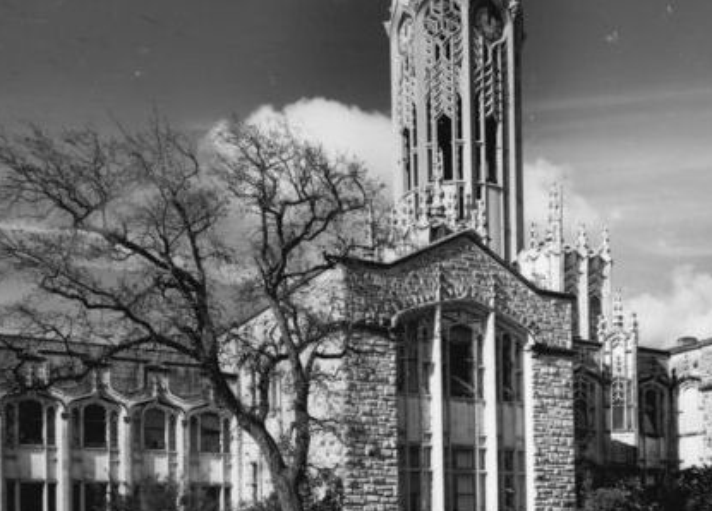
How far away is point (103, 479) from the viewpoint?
110 feet

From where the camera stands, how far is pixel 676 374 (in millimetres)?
43302

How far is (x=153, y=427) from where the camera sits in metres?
34.6

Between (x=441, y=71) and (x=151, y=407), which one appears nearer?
(x=151, y=407)

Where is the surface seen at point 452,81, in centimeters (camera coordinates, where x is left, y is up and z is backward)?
(-440, 798, -6192)

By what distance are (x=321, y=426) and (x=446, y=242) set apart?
308 inches

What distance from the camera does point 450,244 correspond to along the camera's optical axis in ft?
114

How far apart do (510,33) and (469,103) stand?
146 inches

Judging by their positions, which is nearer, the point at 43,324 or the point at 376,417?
the point at 43,324

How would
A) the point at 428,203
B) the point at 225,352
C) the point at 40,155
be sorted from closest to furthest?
the point at 40,155, the point at 225,352, the point at 428,203

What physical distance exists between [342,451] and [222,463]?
166 inches

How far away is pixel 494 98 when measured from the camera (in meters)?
61.8

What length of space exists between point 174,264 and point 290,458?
6030mm

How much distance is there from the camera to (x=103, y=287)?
2628 centimetres

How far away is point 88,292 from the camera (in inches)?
1022

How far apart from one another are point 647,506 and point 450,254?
8.95m

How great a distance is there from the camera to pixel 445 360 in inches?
1366

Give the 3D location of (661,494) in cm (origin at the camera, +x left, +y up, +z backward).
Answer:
(-858, -674, -3754)

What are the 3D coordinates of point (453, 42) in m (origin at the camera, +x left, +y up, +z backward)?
(-4.39, 9.59, -60.64)

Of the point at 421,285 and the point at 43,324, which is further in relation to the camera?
the point at 421,285

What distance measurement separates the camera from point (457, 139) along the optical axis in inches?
2422

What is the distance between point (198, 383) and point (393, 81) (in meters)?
29.1

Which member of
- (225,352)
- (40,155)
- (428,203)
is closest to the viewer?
(40,155)
